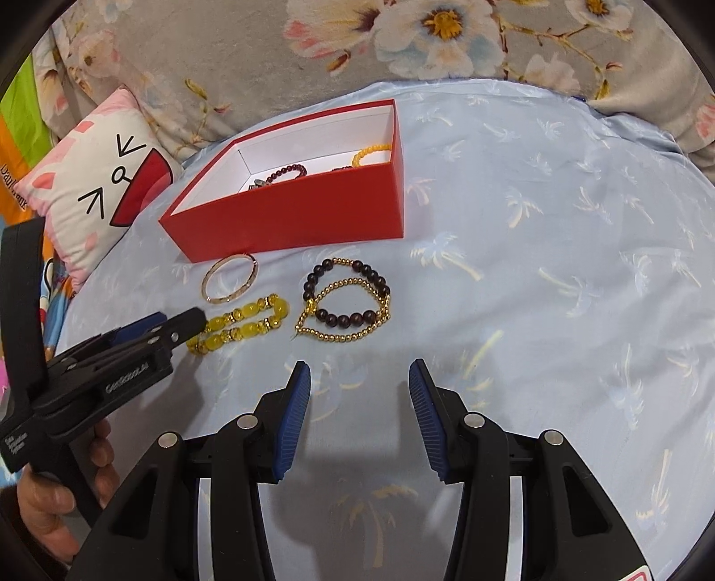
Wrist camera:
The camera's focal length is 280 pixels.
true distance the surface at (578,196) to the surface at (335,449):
11.7 in.
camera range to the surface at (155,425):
6.1 in.
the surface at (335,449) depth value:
5.0 in.
